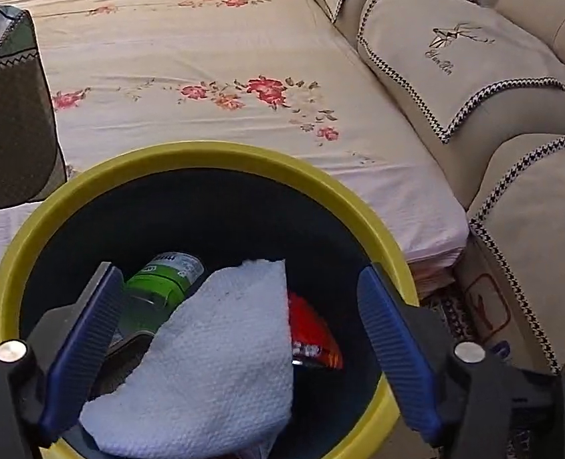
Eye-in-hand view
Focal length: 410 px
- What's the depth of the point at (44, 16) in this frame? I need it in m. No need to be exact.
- Approximately 1.37m.
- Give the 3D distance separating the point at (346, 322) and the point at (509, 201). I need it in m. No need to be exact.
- Approximately 0.61m.
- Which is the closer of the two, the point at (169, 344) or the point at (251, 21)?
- The point at (169, 344).
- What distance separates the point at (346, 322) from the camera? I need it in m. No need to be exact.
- Approximately 0.27m.
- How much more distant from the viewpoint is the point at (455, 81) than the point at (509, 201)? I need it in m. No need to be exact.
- Approximately 0.14m.
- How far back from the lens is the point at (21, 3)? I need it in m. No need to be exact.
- Approximately 1.47m.
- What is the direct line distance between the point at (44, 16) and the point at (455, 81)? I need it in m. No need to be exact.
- Approximately 1.62m.
